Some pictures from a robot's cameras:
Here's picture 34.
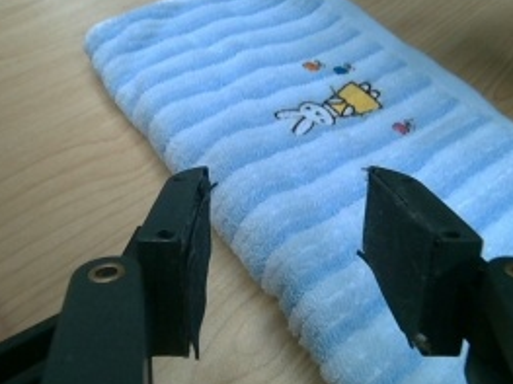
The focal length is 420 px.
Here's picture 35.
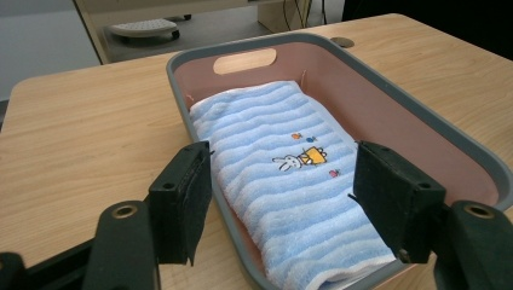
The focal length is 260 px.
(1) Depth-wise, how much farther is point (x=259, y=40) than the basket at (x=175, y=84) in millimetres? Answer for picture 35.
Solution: 74
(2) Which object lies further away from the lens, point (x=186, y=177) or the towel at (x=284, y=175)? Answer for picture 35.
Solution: towel at (x=284, y=175)
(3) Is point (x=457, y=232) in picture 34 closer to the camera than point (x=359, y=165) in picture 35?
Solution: Yes.
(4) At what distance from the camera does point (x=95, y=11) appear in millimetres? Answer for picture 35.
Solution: 1136
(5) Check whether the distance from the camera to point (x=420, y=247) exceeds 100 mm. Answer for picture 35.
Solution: No.
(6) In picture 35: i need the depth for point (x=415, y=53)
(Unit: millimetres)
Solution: 494
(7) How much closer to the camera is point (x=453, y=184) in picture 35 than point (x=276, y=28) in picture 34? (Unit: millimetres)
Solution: 40
